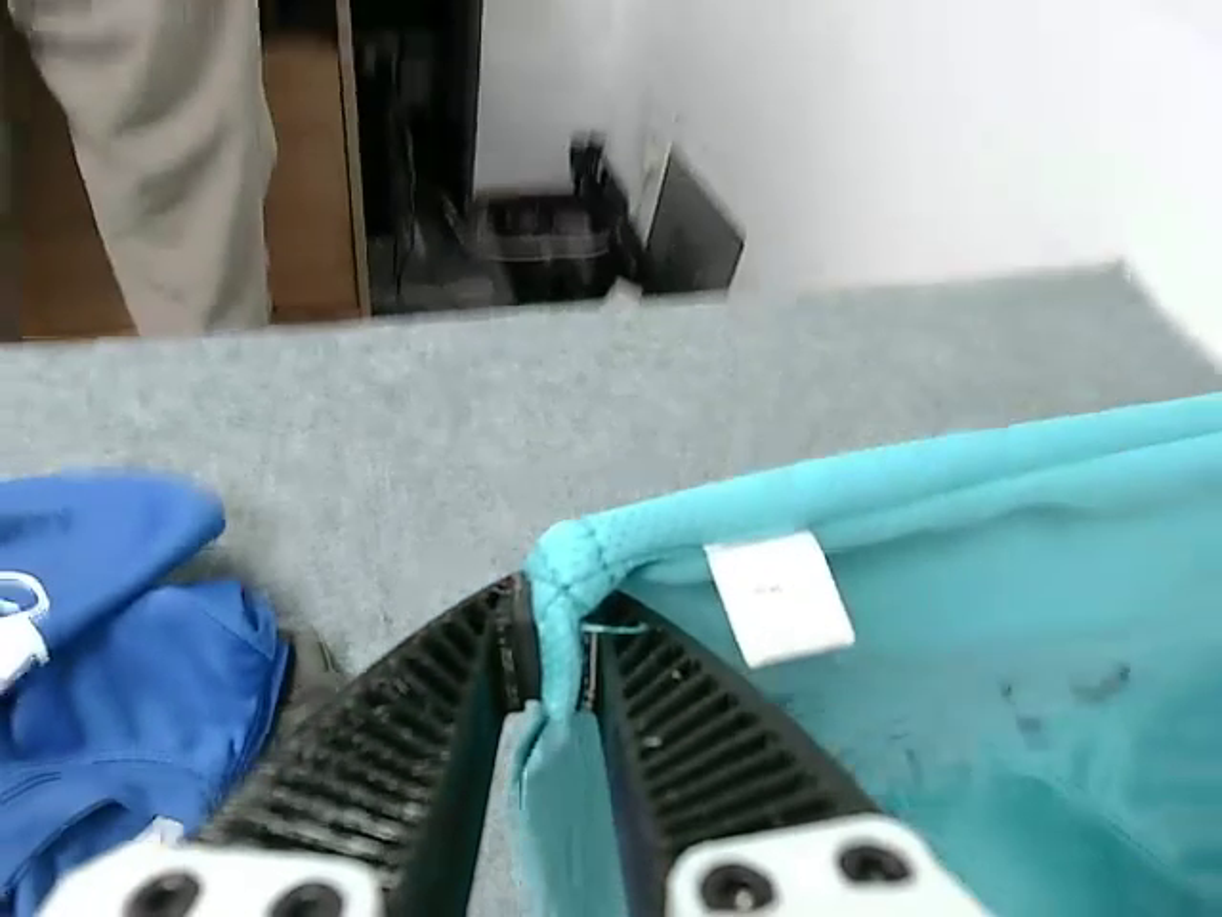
### Width across the white label, please.
Roughly 17 mm

### what is distance of the white label to the camera
Roughly 128 mm

